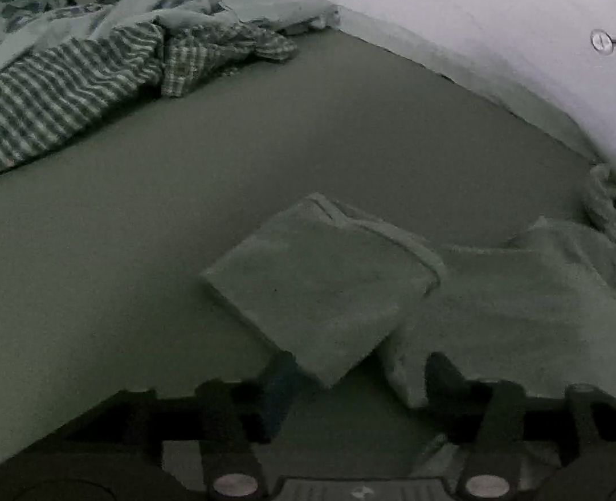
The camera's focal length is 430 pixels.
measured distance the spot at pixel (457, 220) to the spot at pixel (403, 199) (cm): 4.4
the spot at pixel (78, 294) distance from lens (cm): 20.5
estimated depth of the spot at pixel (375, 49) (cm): 51.6
